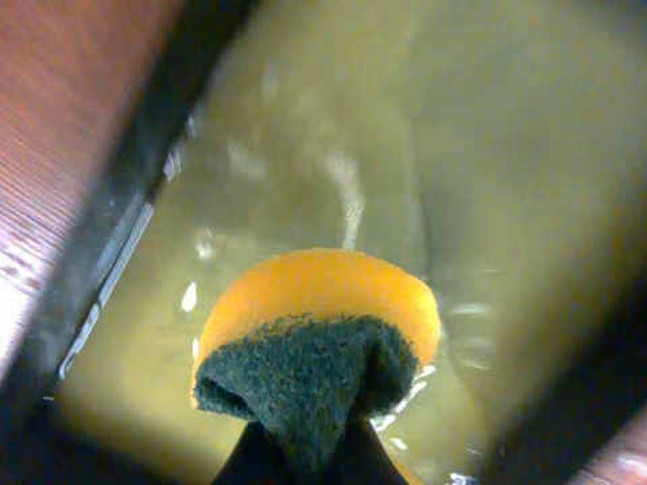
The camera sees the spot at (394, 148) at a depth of 6.0 inches.
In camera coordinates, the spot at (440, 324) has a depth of 6.6 inches.
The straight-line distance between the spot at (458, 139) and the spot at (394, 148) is 0.9 inches.
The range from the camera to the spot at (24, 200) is 6.7 inches.
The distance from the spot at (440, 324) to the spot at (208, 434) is 4.3 inches.
